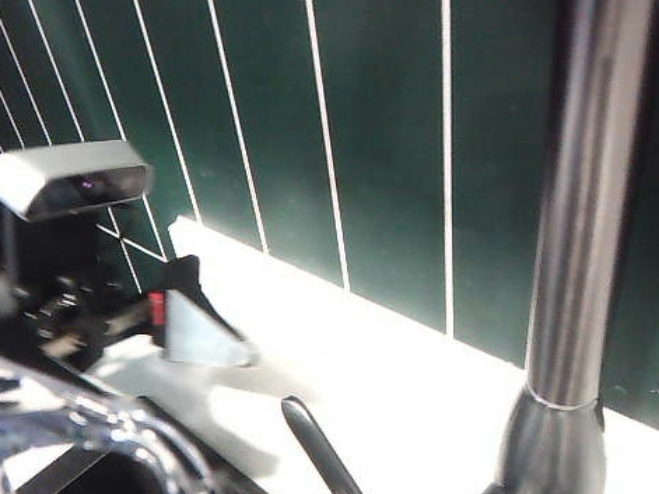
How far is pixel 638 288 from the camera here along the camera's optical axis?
10.85 inches

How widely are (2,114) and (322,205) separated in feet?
1.541

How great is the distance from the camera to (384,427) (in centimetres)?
39.8

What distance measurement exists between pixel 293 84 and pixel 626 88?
225 millimetres

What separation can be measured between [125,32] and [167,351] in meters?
0.228

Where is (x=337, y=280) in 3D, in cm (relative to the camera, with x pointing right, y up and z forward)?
(0.6, -2.2, 41.9)

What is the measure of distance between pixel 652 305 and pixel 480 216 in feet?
0.271

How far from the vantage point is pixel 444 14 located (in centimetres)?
27.2

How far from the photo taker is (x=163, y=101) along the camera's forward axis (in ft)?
1.487

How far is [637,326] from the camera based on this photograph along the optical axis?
285 millimetres

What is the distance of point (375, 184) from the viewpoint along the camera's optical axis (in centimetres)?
35.0

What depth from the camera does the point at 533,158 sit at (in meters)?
0.278

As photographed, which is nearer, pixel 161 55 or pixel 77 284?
pixel 77 284

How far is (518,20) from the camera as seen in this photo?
0.829 ft

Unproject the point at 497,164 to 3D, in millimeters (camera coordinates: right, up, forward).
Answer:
(75, 37, 291)

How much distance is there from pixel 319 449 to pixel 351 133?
0.576 feet

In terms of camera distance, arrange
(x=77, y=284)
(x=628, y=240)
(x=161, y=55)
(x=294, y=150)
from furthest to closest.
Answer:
(x=161, y=55), (x=294, y=150), (x=77, y=284), (x=628, y=240)

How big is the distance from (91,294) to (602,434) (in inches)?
9.62

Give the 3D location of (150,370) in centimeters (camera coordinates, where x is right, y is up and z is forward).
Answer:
(-13.5, -9.3, 46.9)

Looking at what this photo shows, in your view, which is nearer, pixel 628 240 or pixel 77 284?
pixel 628 240

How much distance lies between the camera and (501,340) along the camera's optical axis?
346mm

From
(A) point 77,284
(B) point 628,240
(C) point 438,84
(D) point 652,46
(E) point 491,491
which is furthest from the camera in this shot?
(A) point 77,284

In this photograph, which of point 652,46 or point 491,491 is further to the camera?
point 491,491
